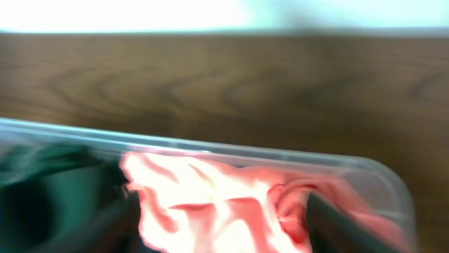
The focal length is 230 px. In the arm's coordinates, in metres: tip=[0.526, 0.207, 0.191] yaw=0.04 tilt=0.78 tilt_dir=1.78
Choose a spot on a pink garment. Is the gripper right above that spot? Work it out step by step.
Pink garment: at (210, 210)
Spot straight below the gripper: (239, 207)
Offset right in the picture ≈ -0.021 m
Offset up in the picture ≈ -0.002 m
Picture right, in the arm's axes = (cos(yaw), sin(yaw)) = (cos(0.04), sin(0.04)) = (0.999, 0.040)
Picture up, in the arm's axes = (-sin(yaw), cos(yaw)) = (-0.040, 0.999)
Move = offset right × picture right + offset up × picture up = -0.021 × (0.999, 0.040) + (-0.002) × (-0.040, 0.999) = (-0.021, -0.003) m
Goal = tip + move = (0.526, 0.207) + (-0.021, -0.003) = (0.505, 0.204) m
Distance to move = √((-0.021)² + (-0.003)²) = 0.021 m
Lined up (within 0.02 m)? 0.021 ≥ 0.02, so no
